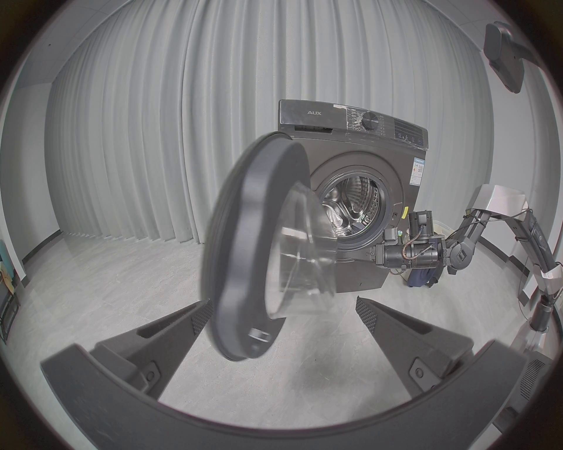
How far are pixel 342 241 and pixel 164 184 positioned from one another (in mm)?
1220

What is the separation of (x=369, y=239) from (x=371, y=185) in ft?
0.734

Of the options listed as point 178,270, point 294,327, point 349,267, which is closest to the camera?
point 294,327

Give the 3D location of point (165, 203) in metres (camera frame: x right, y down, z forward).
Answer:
(-0.936, -0.172, 1.054)

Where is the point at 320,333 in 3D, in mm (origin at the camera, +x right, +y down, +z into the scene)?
(167, 468, 559)

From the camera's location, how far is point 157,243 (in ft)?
3.766

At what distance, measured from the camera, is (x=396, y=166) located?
460 mm

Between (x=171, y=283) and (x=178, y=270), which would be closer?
(x=171, y=283)

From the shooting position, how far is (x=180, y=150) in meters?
0.835

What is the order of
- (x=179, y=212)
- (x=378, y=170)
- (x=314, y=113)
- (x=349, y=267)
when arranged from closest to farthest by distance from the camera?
(x=314, y=113)
(x=378, y=170)
(x=349, y=267)
(x=179, y=212)

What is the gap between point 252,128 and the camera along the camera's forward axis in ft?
2.878

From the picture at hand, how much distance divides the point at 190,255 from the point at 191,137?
2.751 ft

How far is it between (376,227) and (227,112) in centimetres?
109.3

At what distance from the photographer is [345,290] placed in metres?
0.733

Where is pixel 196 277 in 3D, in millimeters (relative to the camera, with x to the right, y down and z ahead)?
(-523, 325, 839)

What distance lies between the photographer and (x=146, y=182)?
38.03 inches

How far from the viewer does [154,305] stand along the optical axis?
1.996ft

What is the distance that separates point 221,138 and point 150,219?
37.75 inches

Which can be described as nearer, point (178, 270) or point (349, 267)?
point (349, 267)

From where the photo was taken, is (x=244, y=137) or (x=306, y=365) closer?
(x=306, y=365)

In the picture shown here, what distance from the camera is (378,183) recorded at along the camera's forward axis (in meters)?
0.491

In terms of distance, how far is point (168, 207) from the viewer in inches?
42.30

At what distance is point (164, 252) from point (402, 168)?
1578 mm
